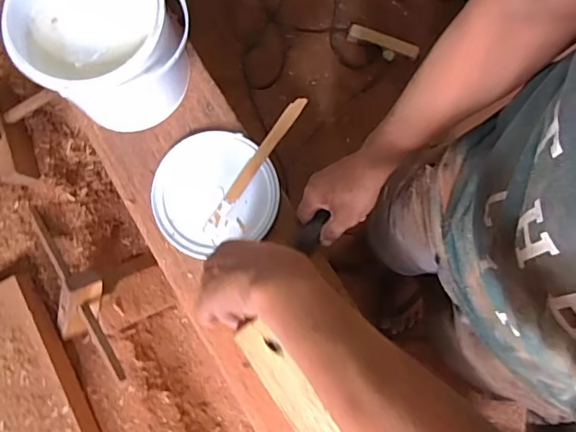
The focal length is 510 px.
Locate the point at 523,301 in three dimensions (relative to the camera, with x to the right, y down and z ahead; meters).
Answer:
(0.182, 0.065, 0.410)

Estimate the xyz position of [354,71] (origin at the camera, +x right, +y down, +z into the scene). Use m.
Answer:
(0.192, -0.426, 1.456)

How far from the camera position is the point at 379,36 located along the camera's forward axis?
4.812 feet

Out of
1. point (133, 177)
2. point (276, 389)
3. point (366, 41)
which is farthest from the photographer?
point (366, 41)

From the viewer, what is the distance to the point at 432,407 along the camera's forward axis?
0.340 meters

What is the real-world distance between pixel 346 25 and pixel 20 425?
4.249 feet

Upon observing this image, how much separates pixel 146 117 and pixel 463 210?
1.475 ft

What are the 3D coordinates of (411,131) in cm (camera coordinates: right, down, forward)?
(13.2, -9.3, 54.7)

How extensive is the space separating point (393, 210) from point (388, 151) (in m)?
0.232

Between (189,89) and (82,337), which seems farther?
(82,337)

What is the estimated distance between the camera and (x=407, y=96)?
1.754 feet

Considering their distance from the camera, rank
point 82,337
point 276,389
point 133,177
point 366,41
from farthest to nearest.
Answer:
point 366,41 → point 82,337 → point 133,177 → point 276,389

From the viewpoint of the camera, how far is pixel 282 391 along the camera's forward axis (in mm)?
468

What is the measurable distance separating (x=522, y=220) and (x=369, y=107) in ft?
3.715

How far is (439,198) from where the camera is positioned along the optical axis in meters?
0.637

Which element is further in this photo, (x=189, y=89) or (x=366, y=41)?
(x=366, y=41)

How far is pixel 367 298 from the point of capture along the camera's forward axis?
4.483ft

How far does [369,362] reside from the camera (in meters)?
0.371

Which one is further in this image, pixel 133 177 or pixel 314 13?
pixel 314 13

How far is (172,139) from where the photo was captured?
72.6cm

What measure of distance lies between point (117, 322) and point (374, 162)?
50.7 cm

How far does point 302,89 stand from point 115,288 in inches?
33.97

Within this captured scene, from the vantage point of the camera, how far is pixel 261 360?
46.7cm
